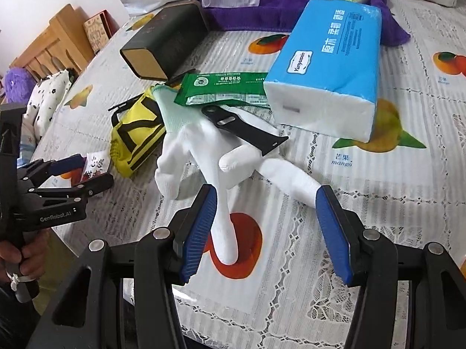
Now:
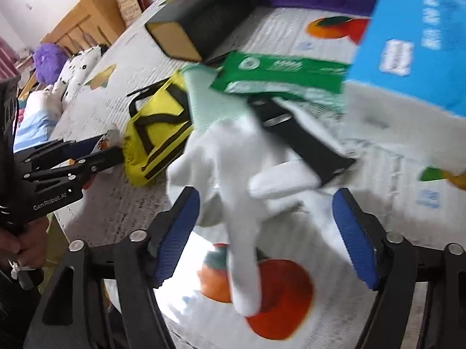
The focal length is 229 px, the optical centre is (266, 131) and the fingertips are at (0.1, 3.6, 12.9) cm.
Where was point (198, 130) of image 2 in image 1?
[171, 132]
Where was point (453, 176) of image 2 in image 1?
[364, 143]
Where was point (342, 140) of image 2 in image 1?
[274, 125]
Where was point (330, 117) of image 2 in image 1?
[264, 113]
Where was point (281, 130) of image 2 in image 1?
[230, 127]
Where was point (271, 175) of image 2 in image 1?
[230, 156]
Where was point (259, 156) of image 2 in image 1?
[219, 145]
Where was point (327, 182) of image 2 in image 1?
[266, 154]
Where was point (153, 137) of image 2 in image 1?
[134, 138]
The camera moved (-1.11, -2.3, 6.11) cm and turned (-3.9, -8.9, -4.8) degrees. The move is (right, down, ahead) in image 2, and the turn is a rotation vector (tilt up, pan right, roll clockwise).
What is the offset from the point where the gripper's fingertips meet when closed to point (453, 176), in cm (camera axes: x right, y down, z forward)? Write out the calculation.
Match in image 1: (364, 143)
Lens distortion: too large to triangulate
Estimated depth ≈ 11.1 cm
Right of the camera ≈ 12.3 cm
Down from the camera ≈ 3.0 cm
From the fingertips = (right, down, depth) - fingertips = (12.3, 3.0, 11.1) - (0.1, 3.6, 12.9) = (12.2, -0.6, -1.8) cm
Is that point where the fingertips would close? no
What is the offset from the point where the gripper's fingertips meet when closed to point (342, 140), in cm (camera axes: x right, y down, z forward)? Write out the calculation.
Match in image 1: (274, 125)
Lens distortion: too large to triangulate
Estimated depth ≈ 14.9 cm
Right of the camera ≈ 5.2 cm
Down from the camera ≈ 0.6 cm
From the fingertips = (right, down, depth) - fingertips = (5.2, 0.6, 14.9) - (0.1, 3.6, 12.9) = (5.1, -3.0, 2.0) cm
Is that point where the fingertips would close? no
